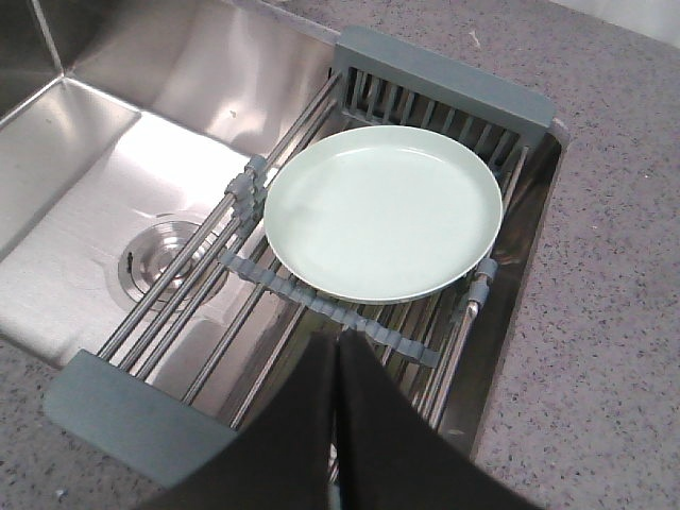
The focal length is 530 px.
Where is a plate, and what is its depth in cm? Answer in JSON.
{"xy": [380, 213], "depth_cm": 42.7}
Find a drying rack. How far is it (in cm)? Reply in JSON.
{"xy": [384, 80], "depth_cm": 46.4}
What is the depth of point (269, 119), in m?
0.572
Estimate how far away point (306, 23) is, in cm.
47.4
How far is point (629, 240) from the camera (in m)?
0.367
